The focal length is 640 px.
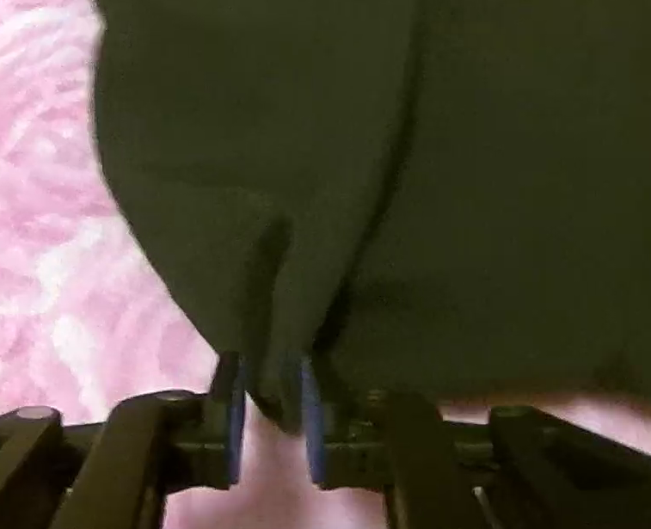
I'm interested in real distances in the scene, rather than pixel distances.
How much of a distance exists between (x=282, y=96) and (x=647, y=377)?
0.160 metres

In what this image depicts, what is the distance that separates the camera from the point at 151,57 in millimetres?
238

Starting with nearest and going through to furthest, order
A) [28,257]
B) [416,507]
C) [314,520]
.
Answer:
[416,507]
[314,520]
[28,257]

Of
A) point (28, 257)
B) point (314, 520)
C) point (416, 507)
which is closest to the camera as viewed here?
point (416, 507)

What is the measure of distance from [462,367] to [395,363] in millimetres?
20

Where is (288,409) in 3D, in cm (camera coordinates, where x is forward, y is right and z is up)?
(17.7, -1.0, -4.1)

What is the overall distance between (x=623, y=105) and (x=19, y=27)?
0.268 m

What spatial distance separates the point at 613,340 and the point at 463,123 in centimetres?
9.3

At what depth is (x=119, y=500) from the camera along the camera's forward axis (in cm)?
7.5

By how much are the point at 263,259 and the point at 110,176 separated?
6.8 cm

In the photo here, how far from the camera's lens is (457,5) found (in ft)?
0.825

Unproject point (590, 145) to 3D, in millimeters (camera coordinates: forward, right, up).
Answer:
(221, 98, 42)

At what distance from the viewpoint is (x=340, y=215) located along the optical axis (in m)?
0.199

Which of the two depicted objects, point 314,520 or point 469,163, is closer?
point 314,520

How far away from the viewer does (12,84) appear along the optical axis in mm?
248

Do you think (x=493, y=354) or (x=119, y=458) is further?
(x=493, y=354)

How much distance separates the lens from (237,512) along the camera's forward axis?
17.5cm

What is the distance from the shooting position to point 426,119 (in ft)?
0.737

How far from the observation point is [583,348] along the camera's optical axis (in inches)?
7.33

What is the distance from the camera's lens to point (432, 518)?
7.2cm

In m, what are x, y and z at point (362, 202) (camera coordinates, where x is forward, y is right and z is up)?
(0.201, 0.012, 0.019)

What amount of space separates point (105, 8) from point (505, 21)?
170mm

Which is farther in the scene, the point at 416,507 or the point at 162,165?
the point at 162,165
